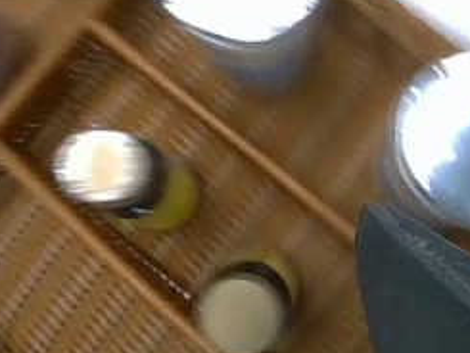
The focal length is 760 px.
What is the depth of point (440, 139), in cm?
27.2
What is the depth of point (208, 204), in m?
0.431
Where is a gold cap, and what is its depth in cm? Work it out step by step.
Location: (100, 165)
Edge pixels: (54, 169), (150, 169)
Span in the image = 150 − 54 = 96 px
Real span ≈ 3.7 cm
Depth = focal length × real span / span in the image = 760 × 3.7 / 96 = 29.3 cm
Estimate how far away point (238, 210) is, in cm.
42.9
